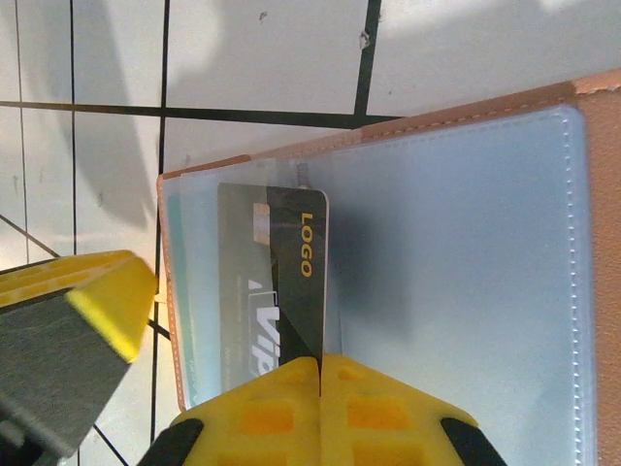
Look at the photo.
Which way is the card holder at (601, 243) from the fingertips, left or right, and how far in cm? No need to be exact. Leave out the unit. Positive means right.
Answer:
+5
I'd like to know the vertical offset, gripper frame, from my fingers' line to the card holder at (601, 243). (Unit: cm) No need to be exact. Leave out the unit. Use signs: + is down.
Answer:
-4
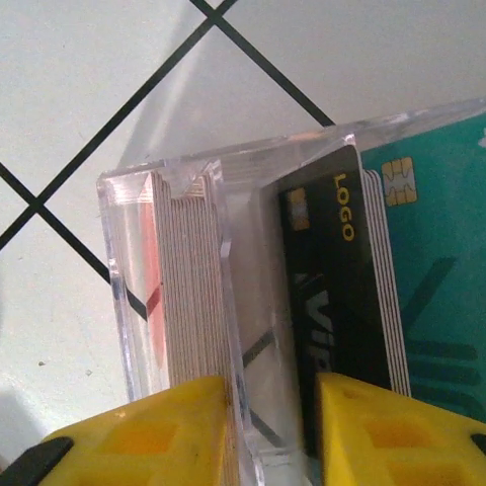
I'd like to know the vertical offset, gripper frame, from my fingers' line to the black card at (330, 263). (Unit: cm) No need to be exact. Leave out the unit. Count down as positive.
Answer:
-2
